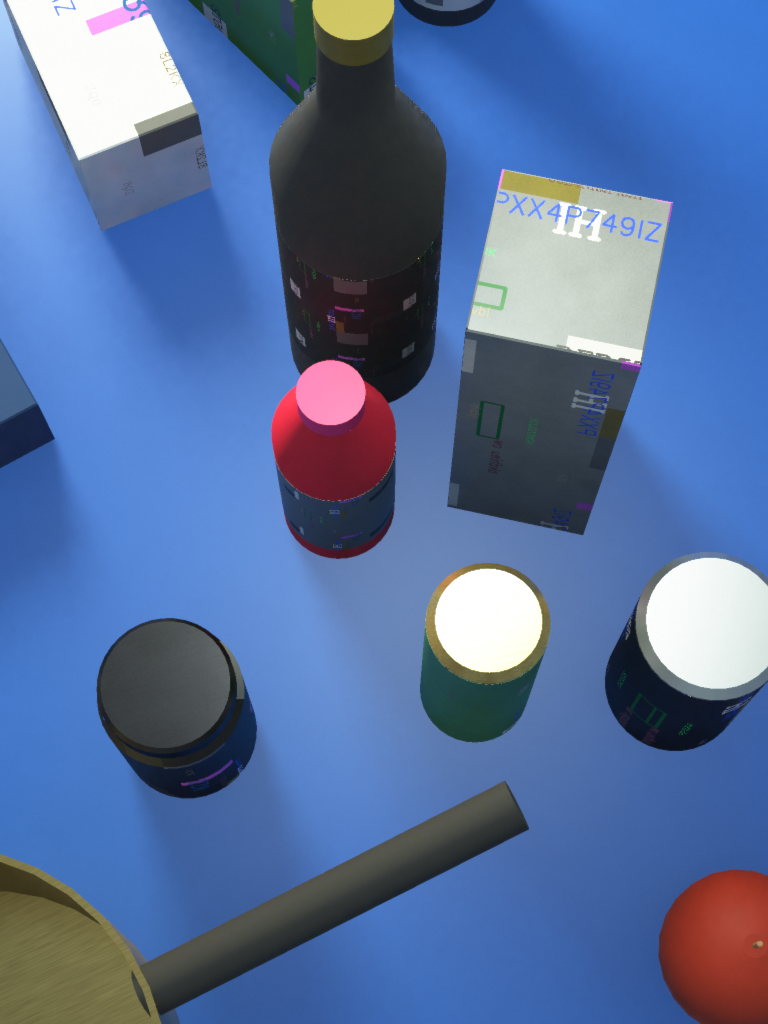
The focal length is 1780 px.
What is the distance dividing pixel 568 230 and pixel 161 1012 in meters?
0.358

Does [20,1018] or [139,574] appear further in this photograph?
[139,574]

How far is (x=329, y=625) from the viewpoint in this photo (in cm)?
88.9

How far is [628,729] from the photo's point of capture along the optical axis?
2.827ft

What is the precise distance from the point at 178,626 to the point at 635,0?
0.469 meters

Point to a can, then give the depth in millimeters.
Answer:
[482,650], 747 millimeters

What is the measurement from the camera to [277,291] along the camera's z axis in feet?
3.108

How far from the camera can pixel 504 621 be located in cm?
75.1

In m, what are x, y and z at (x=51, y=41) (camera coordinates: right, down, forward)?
(-0.169, -0.240, 0.908)

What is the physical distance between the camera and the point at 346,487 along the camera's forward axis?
80.0 centimetres

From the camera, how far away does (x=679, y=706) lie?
779mm

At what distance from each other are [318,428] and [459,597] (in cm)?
9.5

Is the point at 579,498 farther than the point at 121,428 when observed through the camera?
No

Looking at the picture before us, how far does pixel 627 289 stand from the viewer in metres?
0.708

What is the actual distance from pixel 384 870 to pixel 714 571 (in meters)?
0.193

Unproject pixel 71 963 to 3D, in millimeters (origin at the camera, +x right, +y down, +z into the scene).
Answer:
(-146, 211, 833)

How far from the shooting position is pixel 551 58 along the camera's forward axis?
99.3cm

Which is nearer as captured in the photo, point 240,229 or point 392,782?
point 392,782
